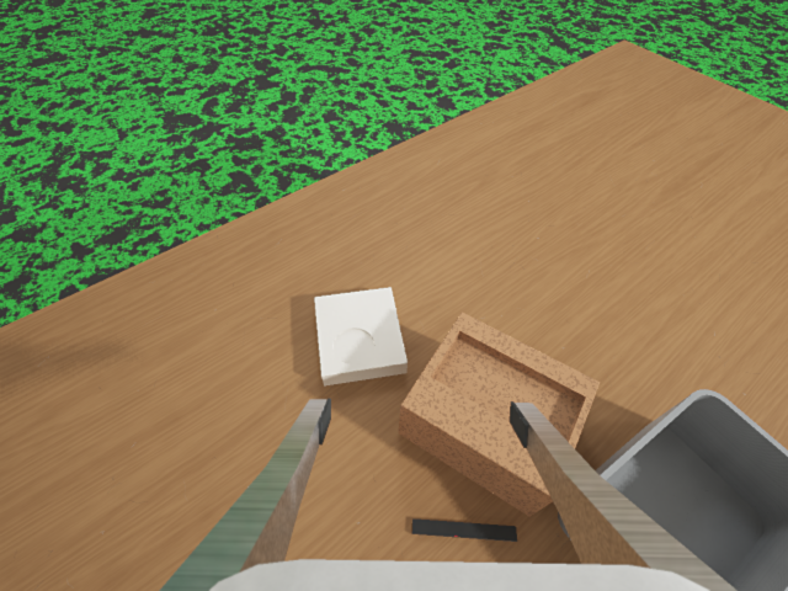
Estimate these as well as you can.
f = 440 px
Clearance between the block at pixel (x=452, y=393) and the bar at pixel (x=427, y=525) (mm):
12
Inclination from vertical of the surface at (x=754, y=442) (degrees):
0
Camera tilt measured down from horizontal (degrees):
54
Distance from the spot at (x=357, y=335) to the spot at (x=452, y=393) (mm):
110
